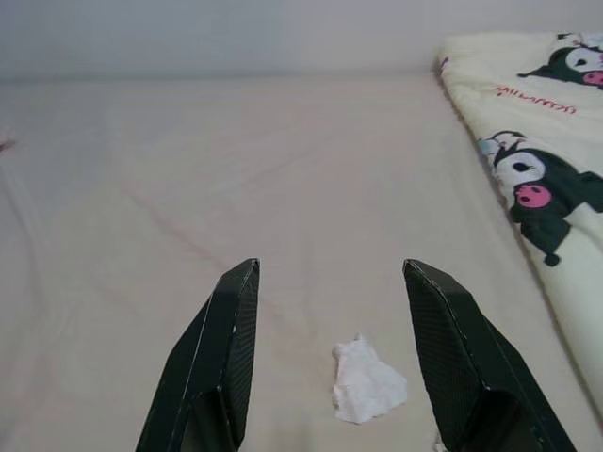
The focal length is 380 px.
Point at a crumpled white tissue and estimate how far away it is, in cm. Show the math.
Position in the image: (366, 384)
Opposite edges: (369, 343), (369, 420)
Apparent size = 420 - 343 = 77 px
True size: about 7.8 cm
Depth = focal length * true size / apparent size = 380 * 7.8 / 77 = 38.5 cm
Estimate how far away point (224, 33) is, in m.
0.885
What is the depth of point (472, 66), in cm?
82.1
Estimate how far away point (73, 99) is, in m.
0.892
